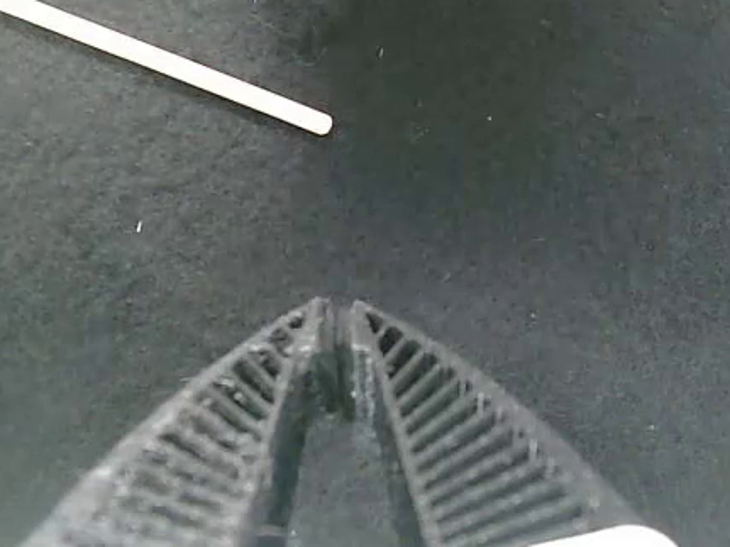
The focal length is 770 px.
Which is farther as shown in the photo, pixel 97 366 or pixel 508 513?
pixel 97 366

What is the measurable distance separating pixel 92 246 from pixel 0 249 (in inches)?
0.80

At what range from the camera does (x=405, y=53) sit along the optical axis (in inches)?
8.31

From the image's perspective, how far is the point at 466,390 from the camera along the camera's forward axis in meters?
0.110

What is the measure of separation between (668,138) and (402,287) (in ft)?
0.299

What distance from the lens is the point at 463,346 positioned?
0.193m

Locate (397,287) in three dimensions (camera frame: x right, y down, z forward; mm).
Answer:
(8, 3, 194)

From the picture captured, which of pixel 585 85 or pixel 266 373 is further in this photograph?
pixel 585 85

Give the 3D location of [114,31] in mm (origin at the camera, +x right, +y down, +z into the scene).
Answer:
(-65, -63, 201)

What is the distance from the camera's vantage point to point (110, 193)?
0.192 meters

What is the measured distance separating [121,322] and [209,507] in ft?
0.335

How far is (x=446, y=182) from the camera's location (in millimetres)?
203

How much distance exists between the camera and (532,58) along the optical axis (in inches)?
8.51

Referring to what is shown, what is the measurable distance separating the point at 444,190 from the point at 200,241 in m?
0.064

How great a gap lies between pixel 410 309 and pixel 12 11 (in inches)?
5.02

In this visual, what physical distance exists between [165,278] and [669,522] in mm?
136

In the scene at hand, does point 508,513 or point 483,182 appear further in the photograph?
point 483,182

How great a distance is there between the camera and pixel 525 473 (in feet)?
0.311

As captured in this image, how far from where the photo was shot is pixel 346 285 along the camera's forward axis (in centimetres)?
19.3

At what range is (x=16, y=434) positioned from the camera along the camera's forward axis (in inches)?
6.92

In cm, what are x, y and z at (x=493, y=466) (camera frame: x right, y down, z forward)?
(1.6, 2.4, 9.6)
